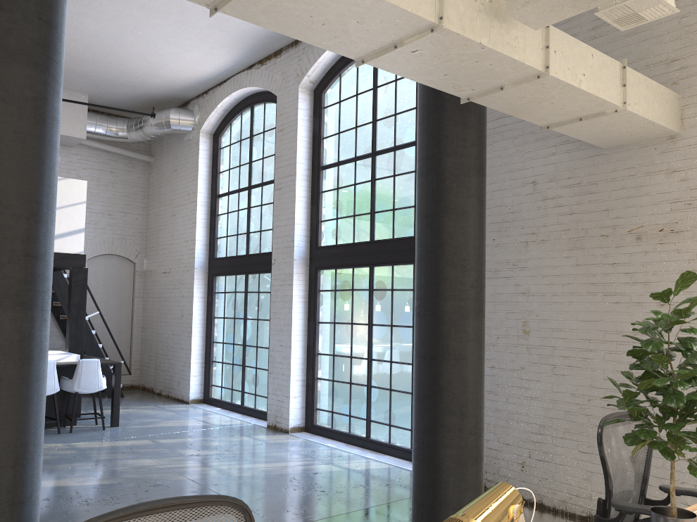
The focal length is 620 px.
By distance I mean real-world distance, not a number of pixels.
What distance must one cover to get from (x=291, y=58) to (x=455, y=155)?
5.03 metres

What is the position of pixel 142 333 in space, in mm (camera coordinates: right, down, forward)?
(-4104, 1439, 12408)

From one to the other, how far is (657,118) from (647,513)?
272 centimetres

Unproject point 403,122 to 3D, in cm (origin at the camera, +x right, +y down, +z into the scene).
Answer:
(66, -165, 744)

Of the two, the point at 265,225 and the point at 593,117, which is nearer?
the point at 593,117

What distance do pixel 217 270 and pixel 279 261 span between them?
2.32 m

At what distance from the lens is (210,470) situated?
6270 mm

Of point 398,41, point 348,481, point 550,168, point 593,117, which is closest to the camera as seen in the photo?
point 398,41

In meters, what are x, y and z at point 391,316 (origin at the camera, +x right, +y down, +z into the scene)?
(0.51, 0.65, 7.35)

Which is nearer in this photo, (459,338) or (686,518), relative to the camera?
(686,518)

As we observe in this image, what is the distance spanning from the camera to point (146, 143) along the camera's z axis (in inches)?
501

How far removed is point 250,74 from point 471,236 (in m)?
6.31

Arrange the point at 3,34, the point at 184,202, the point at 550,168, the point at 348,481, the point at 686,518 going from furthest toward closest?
the point at 184,202 → the point at 348,481 → the point at 550,168 → the point at 3,34 → the point at 686,518

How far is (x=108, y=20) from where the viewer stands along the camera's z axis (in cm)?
830

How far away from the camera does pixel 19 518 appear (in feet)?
8.58

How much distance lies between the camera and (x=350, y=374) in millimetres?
7850

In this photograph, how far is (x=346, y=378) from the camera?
792 cm

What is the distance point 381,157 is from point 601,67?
3956 mm

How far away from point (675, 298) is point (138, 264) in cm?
1031

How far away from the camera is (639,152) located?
16.0 ft

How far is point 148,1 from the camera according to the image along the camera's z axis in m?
7.79

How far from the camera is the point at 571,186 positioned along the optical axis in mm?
5310
